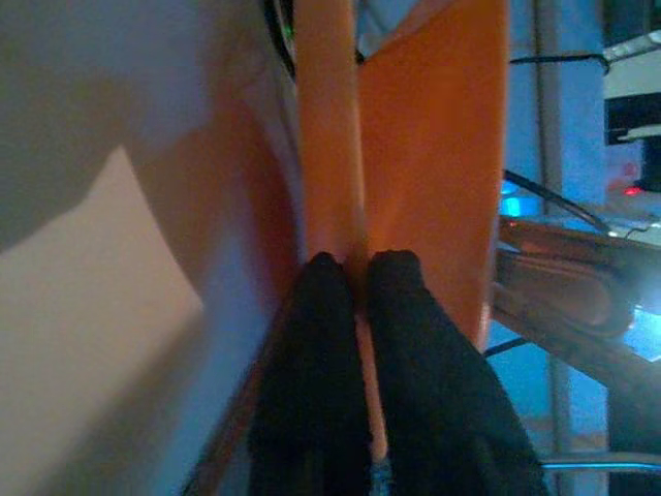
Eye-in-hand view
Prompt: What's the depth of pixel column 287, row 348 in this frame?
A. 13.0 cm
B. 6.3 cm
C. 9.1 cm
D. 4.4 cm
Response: B. 6.3 cm

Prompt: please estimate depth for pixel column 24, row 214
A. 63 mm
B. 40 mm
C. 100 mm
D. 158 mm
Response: A. 63 mm

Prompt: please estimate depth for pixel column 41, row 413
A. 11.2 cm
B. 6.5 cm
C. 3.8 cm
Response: B. 6.5 cm

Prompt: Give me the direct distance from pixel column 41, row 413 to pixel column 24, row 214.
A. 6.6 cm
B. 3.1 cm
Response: B. 3.1 cm

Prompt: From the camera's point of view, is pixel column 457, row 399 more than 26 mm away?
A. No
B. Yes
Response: B. Yes

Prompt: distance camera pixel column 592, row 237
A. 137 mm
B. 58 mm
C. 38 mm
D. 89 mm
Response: A. 137 mm

